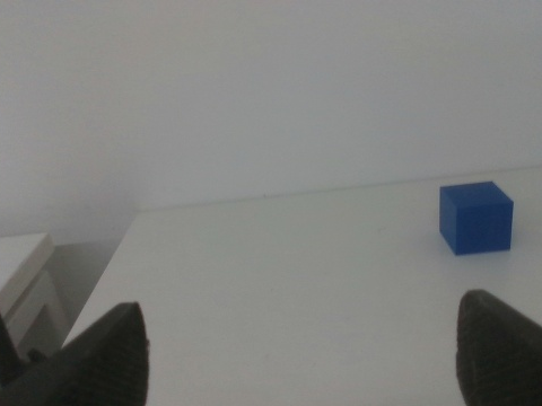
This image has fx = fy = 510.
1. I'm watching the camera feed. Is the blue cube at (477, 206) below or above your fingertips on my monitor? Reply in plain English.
The blue cube at (477, 206) appears above the fingertips in the 2D image.
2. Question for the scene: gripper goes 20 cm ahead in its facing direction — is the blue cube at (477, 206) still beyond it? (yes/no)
yes
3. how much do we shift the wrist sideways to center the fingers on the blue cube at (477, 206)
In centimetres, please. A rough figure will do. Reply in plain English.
From here, 16 cm right.
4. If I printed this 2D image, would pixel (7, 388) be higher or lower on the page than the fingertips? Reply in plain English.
In the 2D image, pixel (7, 388) appears lower than the fingertips.
